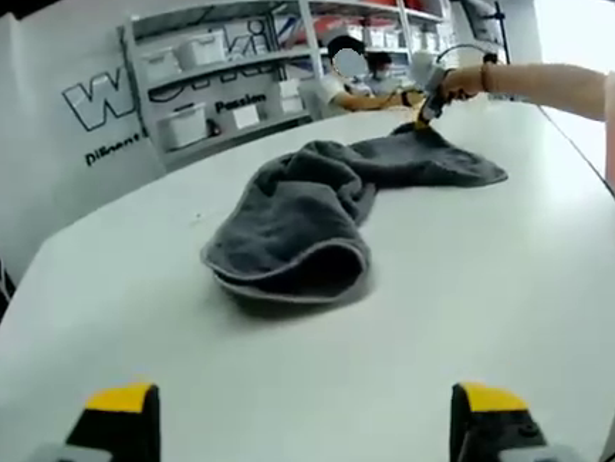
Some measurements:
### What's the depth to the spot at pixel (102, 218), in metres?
~0.741 m

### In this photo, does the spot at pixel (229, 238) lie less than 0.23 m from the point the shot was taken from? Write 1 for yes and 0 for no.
0

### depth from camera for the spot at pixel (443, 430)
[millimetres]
~133 mm

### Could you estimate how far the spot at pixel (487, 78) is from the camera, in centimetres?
~45.4 cm

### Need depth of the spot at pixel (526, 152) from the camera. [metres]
~0.538 m

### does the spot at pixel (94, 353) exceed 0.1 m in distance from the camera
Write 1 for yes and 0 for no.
1

